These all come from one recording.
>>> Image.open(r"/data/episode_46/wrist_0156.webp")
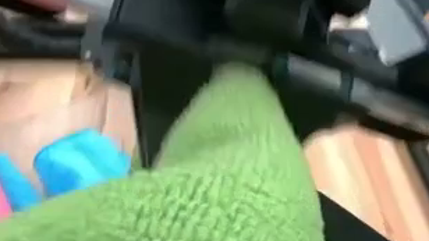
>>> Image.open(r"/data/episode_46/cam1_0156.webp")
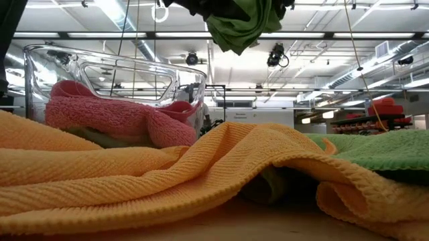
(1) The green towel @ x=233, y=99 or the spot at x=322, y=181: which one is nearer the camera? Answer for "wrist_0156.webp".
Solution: the green towel @ x=233, y=99
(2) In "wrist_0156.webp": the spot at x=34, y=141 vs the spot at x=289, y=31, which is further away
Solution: the spot at x=34, y=141
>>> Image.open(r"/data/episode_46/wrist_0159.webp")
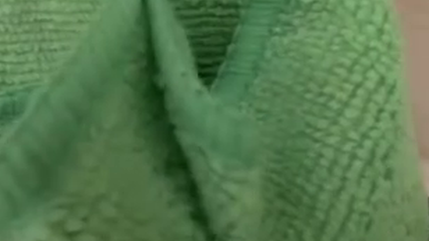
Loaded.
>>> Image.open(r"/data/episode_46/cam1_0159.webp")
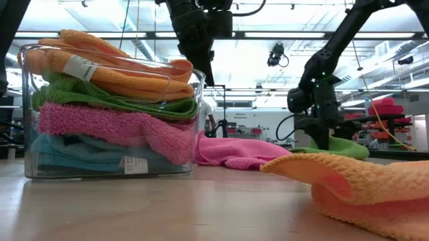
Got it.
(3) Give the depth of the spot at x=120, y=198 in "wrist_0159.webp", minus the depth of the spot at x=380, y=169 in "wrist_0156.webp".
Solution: -0.482 m
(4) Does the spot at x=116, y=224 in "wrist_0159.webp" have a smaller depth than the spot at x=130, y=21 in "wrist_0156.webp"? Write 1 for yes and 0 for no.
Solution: 1
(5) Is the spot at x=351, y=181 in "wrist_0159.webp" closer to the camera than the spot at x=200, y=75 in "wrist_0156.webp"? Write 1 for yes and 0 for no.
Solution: 1
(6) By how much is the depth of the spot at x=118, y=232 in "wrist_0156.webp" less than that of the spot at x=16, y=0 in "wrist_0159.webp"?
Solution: 0.021 m
